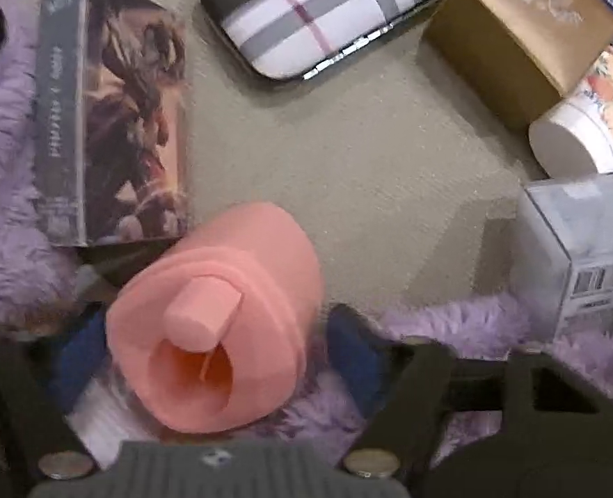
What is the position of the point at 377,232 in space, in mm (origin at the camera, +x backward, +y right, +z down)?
(-184, 25, -5)

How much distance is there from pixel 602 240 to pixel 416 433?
113 mm

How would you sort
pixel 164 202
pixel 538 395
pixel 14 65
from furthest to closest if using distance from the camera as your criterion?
pixel 164 202, pixel 14 65, pixel 538 395

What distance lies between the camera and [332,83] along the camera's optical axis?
18.9 centimetres

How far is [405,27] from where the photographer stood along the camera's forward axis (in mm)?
196

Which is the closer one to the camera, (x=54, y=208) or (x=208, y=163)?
(x=54, y=208)

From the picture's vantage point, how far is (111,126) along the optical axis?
144 millimetres

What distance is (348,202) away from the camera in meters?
0.184

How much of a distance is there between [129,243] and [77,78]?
55 mm

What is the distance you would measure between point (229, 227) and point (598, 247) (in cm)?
11.2

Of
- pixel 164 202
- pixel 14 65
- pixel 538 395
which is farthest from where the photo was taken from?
pixel 164 202

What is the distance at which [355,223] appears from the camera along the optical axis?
0.184 metres

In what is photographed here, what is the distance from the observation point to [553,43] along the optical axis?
0.159m

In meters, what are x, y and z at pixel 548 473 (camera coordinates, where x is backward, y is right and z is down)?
(-0.058, 0.032, 0.029)

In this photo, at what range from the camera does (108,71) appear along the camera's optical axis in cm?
14.3

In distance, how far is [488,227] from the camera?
0.191m

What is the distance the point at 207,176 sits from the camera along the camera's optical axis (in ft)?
0.585

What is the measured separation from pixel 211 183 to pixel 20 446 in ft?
0.430

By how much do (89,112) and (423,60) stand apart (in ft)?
0.422

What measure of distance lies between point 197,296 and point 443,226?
108 millimetres

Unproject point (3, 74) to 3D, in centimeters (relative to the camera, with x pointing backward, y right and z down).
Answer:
(-12.6, -8.6, -4.9)

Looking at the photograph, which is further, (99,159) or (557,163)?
(557,163)

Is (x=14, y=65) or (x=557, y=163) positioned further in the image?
(x=557, y=163)
